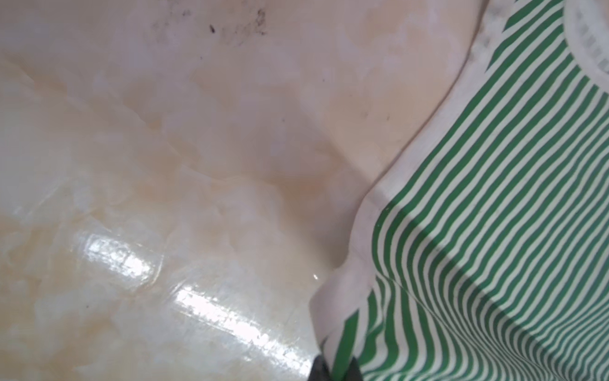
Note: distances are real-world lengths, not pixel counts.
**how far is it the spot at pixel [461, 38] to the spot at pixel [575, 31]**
Approximately 7.7 cm.

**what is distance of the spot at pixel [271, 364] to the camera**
Approximately 17.1 cm.

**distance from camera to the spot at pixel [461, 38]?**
Approximately 16.1 cm.

